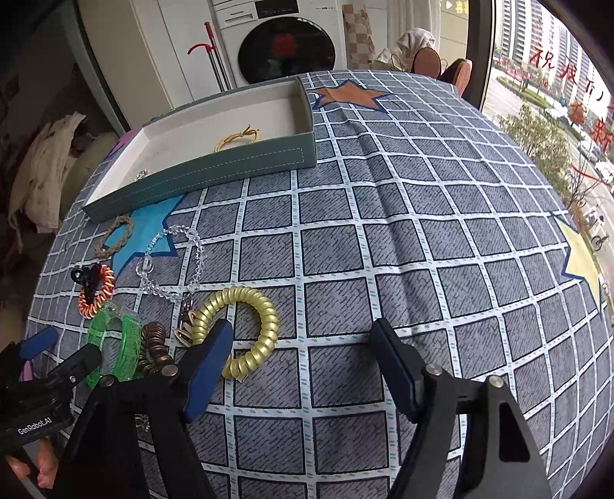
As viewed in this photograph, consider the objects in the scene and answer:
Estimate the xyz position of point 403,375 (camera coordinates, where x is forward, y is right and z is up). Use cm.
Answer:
(7.3, 3.7, -4.1)

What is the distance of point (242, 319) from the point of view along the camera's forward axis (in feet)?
0.446

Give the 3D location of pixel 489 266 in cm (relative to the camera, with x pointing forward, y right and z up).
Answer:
(12.7, 13.3, -0.3)

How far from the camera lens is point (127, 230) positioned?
0.633ft

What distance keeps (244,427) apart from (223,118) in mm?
373

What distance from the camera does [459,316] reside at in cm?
11.6

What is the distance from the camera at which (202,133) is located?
27.8 centimetres

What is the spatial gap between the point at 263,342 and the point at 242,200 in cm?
12.1

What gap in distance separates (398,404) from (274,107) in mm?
359

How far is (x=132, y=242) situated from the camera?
0.613ft

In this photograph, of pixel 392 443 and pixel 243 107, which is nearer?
pixel 392 443

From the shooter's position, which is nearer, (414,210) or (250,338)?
(250,338)

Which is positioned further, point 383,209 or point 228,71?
point 228,71

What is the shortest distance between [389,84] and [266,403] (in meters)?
0.481

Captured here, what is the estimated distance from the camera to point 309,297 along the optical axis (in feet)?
0.449

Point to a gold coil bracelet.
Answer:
(246, 326)

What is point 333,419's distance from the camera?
0.100 m

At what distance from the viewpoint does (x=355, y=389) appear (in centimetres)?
10.6
